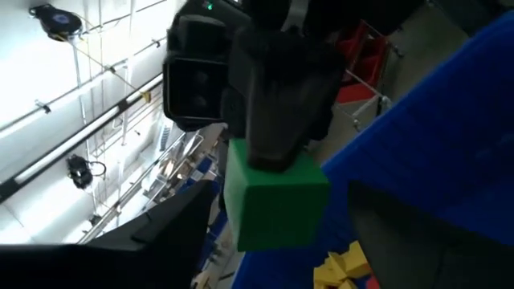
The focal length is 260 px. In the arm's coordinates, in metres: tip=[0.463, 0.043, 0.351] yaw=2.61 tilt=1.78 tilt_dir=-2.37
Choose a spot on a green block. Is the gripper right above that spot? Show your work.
Green block: pixel (275, 201)
Spot straight below the gripper: (282, 192)
Error right in the image ~ -0.003 m
Error up in the image ~ -0.016 m
Image right, in the arm's axes = (cos(yaw), sin(yaw)) = (cos(2.61), sin(2.61)) = (-0.862, 0.507)
Image up, in the arm's axes = (-sin(yaw), cos(yaw)) = (-0.507, -0.862)
Move = error right * image right + error up * image up = -0.003 * (-0.862, 0.507) + (-0.016) * (-0.507, -0.862) = (0.011, 0.012) m
Goal = tip + move = (0.463, 0.043) + (0.011, 0.012) = (0.474, 0.055) m
Distance to move = sqrt(0.011**2 + 0.012**2) = 0.016 m
Lined up (within 0.02 m)? 0.016 < 0.02, so yes
